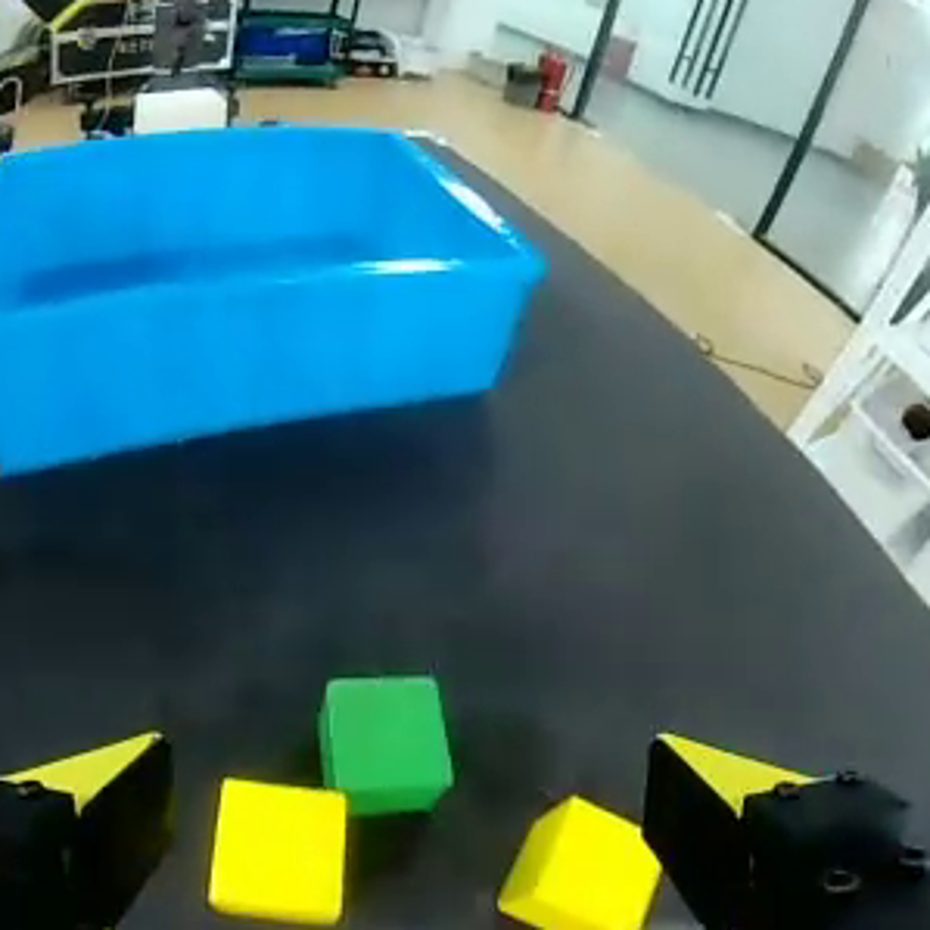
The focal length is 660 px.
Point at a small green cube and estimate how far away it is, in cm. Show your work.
Pixel: (384, 732)
Edges: (321, 746), (446, 746)
Span in pixels = 446 − 321 = 125 px
True span ≈ 3.0 cm
Distance from the camera = focal length × true span ÷ span in pixels = 660 × 3.0 ÷ 125 = 15.8 cm
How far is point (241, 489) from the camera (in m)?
0.23
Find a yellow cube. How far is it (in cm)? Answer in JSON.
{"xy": [278, 835], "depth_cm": 13.1}
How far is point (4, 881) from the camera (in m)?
0.05
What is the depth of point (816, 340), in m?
2.06
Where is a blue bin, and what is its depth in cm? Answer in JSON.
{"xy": [160, 287], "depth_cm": 18.5}
